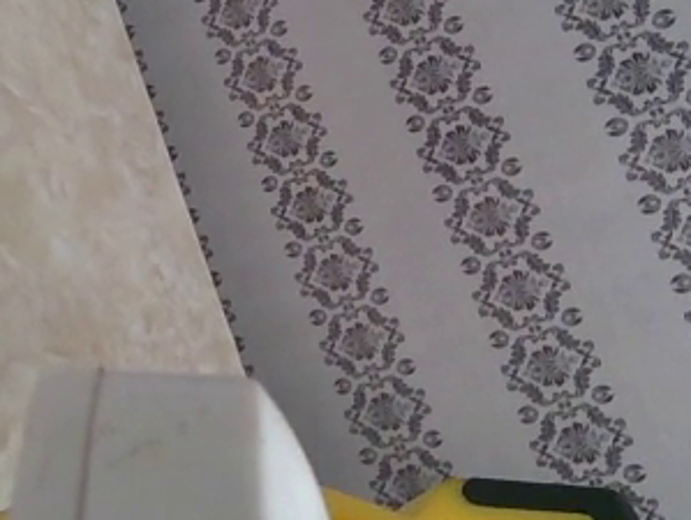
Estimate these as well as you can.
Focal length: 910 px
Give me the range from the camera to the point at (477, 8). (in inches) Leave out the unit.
28.1

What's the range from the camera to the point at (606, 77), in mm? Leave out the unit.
691

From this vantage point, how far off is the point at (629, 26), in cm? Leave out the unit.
68.3

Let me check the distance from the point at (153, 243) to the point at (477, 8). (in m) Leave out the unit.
0.307

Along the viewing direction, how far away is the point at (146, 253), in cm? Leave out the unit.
62.9

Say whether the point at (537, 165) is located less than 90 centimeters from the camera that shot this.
Yes

